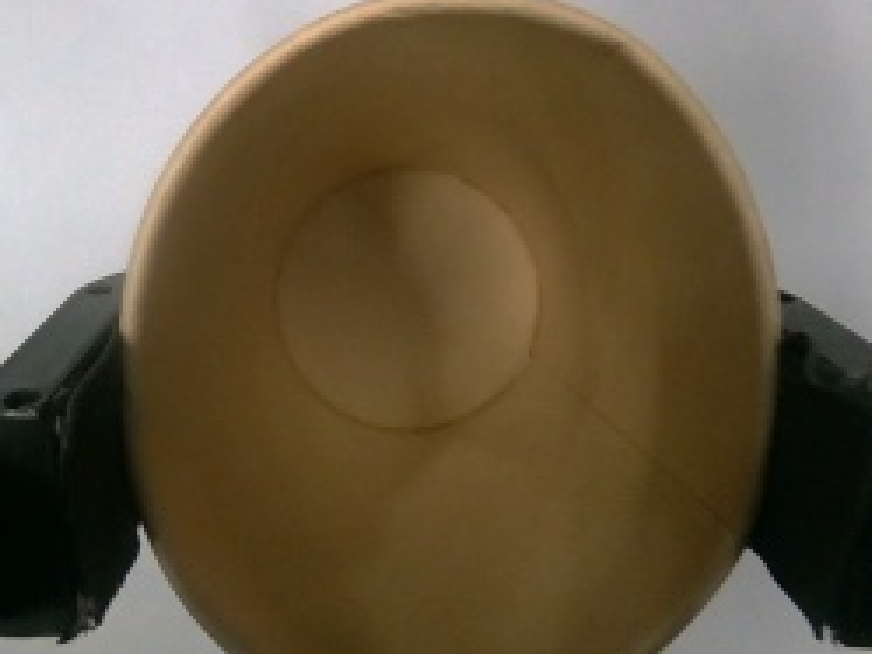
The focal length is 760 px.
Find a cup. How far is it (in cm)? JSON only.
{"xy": [450, 351], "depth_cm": 15.5}
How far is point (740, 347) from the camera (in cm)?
8.1
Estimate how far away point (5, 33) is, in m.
0.160
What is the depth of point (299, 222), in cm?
14.7
